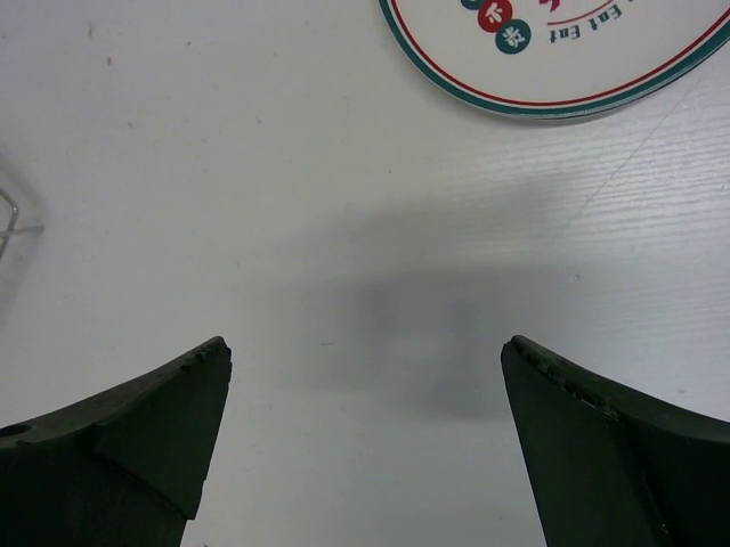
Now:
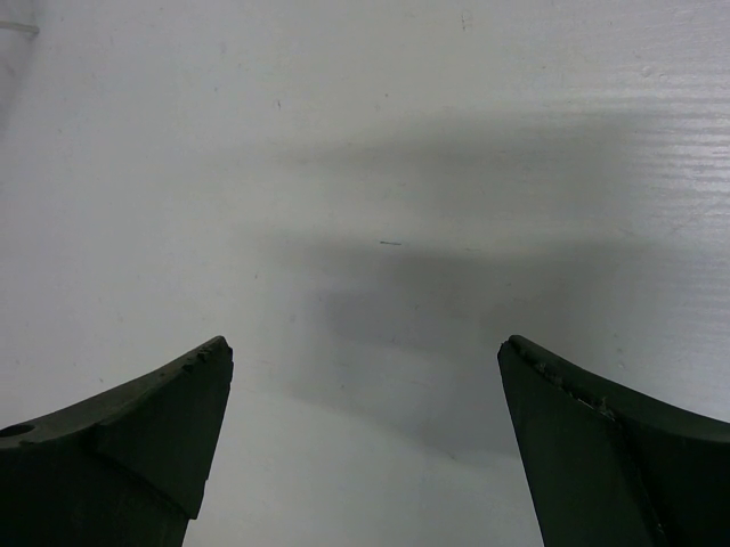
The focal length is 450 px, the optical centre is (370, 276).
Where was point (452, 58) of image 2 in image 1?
[342, 229]
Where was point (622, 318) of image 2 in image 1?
[471, 366]
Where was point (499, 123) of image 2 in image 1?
[376, 263]
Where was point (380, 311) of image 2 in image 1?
[328, 391]
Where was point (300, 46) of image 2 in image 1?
[246, 227]
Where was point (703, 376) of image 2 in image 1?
hidden
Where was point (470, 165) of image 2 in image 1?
[365, 289]
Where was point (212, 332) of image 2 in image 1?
hidden
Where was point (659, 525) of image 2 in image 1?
on the gripper
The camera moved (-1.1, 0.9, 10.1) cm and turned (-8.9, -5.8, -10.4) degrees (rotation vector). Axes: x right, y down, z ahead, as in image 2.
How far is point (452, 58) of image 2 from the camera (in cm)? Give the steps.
Match in image 1: (342, 229)
Lens distortion: small
Corrected for the turn = (342, 229) rotated by (8.9, 5.8, 10.4) degrees = (403, 157)
Parallax in y = 157 - 58 = 99 px
Pixels from centre = 157 - 276 = -119 px
Depth = (focal length · move down - pixels from centre · move ahead) / parallax = (450 · 0.9 - (-119) · 10.1) / 99 = (405 - (-1201.9)) / 99 = 1606.9 / 99 = 16.2 cm
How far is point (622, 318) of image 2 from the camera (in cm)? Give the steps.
Match in image 1: (471, 366)
Lens distortion: small
Corrected for the turn = (471, 366) rotated by (8.9, 5.8, 10.4) degrees = (505, 318)
Parallax in x = 505 - 622 = -117 px
Pixels from centre = 505 - 370 = 135 px
Depth = (focal length · move right - pixels from centre · move ahead) / parallax = (450 · (-1.1) - 135 · 10.1) / (-117) = (-495 - 1363.5) / (-117) = -1858.5 / (-117) = 15.9 cm
